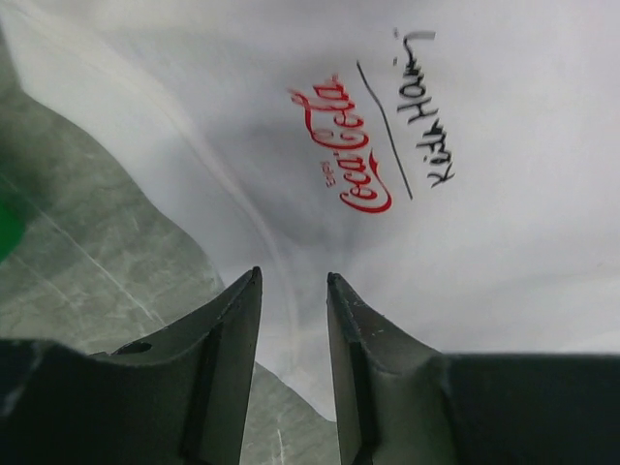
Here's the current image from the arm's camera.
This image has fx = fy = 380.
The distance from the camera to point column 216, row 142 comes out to 140 mm.
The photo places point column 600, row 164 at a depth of 160 mm.
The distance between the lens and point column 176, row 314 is 174 mm.
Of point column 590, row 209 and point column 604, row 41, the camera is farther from point column 590, row 209.
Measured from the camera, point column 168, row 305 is 172 mm away.
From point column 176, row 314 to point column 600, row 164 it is 198 mm.
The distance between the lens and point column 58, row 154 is 137 mm.
